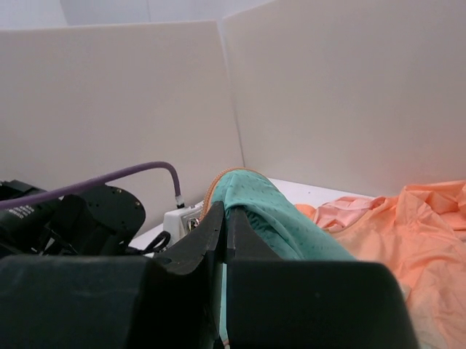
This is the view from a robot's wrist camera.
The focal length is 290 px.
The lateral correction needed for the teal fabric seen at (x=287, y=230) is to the right.
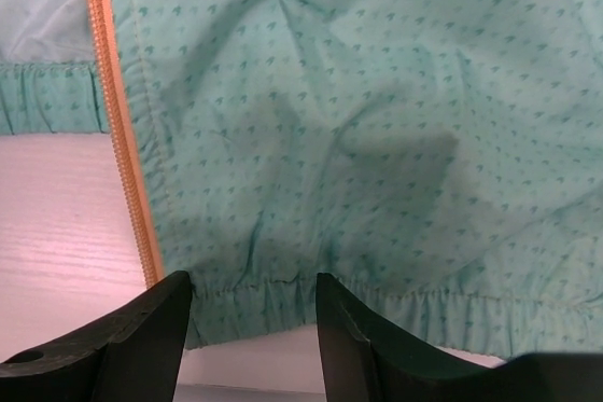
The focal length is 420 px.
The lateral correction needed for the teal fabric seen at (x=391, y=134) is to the right.
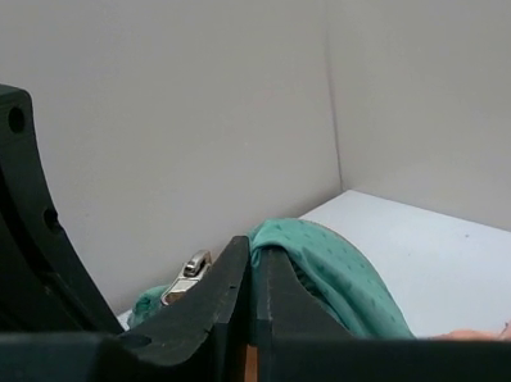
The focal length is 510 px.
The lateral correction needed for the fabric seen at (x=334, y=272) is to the right.
